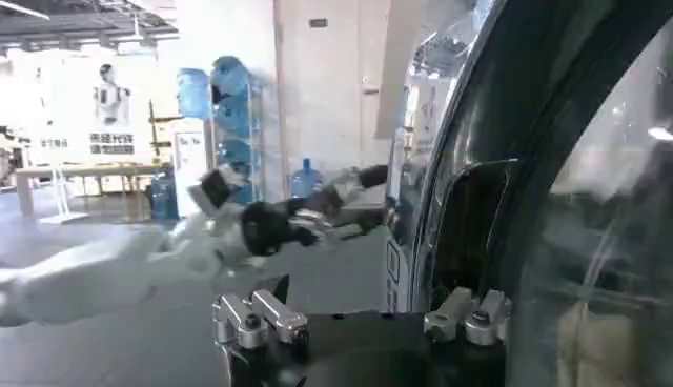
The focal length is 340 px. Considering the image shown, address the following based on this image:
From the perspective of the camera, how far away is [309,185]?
2828mm
